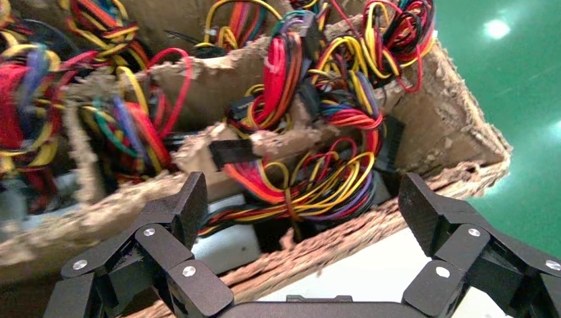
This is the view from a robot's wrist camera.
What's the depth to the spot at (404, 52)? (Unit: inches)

The spot at (404, 52) sits about 7.8 in away.

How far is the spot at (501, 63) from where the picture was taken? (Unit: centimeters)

Approximately 160.5 cm.

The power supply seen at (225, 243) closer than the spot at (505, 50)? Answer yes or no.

yes

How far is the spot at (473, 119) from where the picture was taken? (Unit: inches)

Maybe 7.8 in.

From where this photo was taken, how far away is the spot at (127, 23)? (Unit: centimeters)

It's about 23.0 cm away.

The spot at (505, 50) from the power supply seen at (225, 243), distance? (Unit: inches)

About 80.4 in apart.

